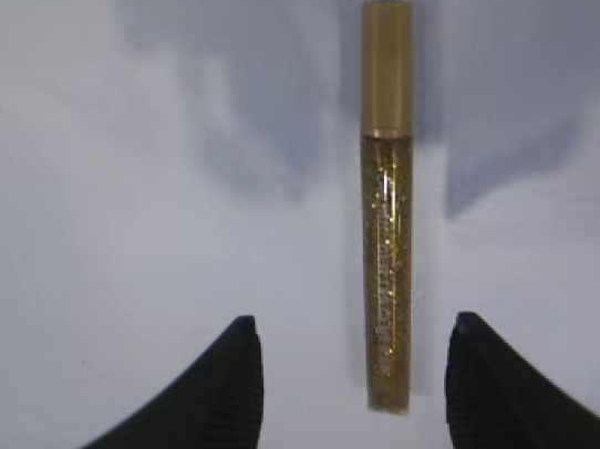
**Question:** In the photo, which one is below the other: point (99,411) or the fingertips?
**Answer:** point (99,411)

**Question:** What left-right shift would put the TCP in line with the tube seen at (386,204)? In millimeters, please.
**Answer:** right: 10 millimeters

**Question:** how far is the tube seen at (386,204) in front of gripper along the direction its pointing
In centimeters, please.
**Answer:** 3.7 centimeters

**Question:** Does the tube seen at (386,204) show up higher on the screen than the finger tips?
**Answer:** yes

